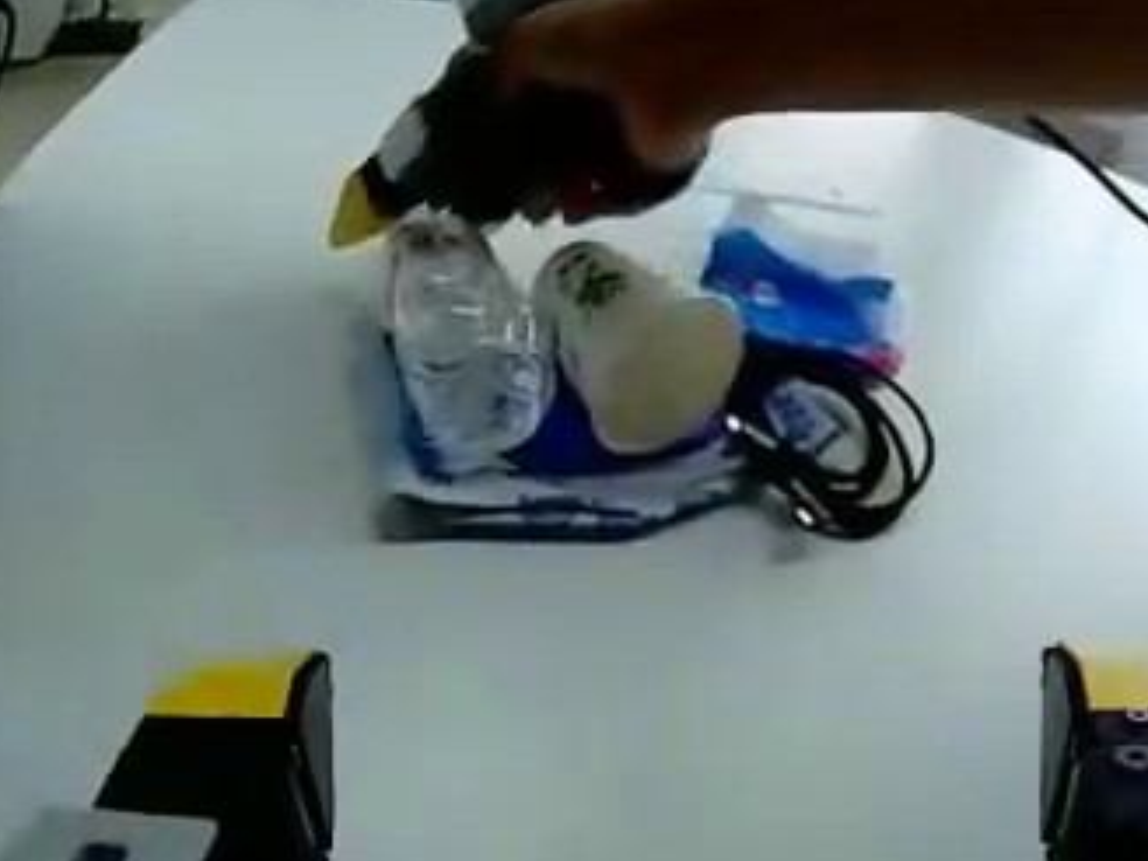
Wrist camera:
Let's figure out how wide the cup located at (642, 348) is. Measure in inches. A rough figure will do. 3
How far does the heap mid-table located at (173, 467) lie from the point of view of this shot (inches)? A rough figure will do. 9
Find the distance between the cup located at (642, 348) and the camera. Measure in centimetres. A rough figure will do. 28
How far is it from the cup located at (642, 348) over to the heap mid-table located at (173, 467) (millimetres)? 191
